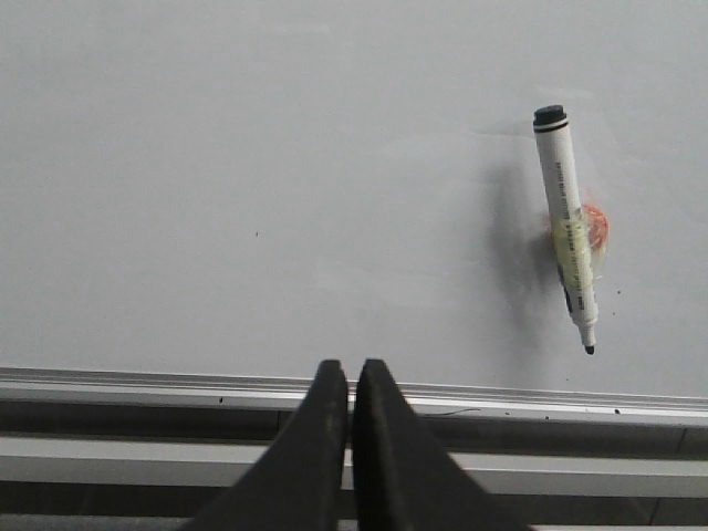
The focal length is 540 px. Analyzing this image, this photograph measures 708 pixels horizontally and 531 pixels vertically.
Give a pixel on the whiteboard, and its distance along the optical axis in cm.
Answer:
(222, 166), 26.2 cm

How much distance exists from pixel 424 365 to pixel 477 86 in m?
0.153

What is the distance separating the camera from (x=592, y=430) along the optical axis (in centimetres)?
33.4

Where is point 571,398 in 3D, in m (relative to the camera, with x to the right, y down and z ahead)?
(0.128, 0.092, 0.325)

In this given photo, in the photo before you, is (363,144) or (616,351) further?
(616,351)

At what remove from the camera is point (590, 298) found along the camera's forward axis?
0.923ft

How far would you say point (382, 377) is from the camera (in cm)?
10.0

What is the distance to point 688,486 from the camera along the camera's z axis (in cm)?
35.3

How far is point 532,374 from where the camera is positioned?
317mm

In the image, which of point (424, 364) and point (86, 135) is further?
point (424, 364)

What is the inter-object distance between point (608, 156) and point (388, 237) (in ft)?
0.385

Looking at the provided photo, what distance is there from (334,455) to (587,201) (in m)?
0.246

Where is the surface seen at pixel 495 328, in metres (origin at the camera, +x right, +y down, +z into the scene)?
(0.078, 0.047, 0.304)

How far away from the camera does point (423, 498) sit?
6.7cm

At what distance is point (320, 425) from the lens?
0.084 metres

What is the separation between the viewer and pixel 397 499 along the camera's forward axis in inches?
2.61

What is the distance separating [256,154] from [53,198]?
0.098 metres

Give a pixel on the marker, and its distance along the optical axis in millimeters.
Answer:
(566, 222), 267 millimeters
